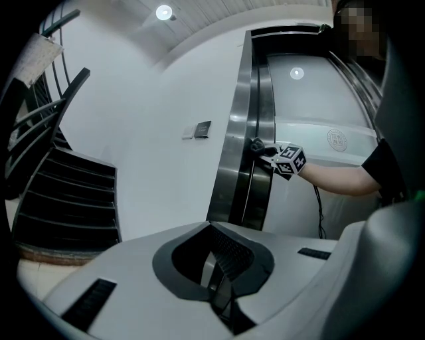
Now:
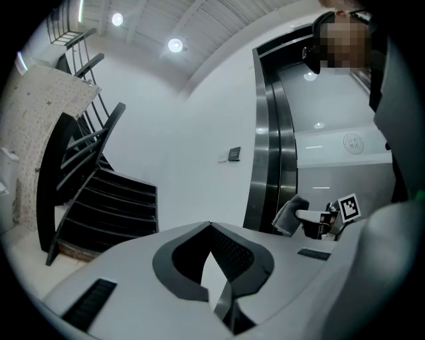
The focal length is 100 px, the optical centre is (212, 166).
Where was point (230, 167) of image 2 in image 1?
[196, 144]
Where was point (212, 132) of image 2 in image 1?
[182, 105]
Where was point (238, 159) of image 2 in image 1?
[207, 136]
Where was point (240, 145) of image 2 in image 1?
[211, 120]
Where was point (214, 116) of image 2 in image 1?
[187, 89]
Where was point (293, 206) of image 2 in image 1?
moved
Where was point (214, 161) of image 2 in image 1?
[179, 138]
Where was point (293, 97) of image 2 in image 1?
[279, 85]
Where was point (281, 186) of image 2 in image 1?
[253, 175]
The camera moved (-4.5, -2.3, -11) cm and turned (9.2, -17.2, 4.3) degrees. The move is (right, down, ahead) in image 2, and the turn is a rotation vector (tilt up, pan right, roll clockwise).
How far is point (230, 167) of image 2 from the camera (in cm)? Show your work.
In image 1: (196, 144)
Lens distortion: small
With the camera's turn undone = (196, 144) rotated by (-9.2, 17.2, -4.3) degrees = (225, 161)
Shift in y = 161 − 167 = -6 px, too small to triangulate
Depth by eye ≈ 61.1 cm
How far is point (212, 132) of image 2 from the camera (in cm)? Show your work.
In image 1: (182, 105)
Lens distortion: too large to triangulate
Depth by eye ≈ 93.6 cm
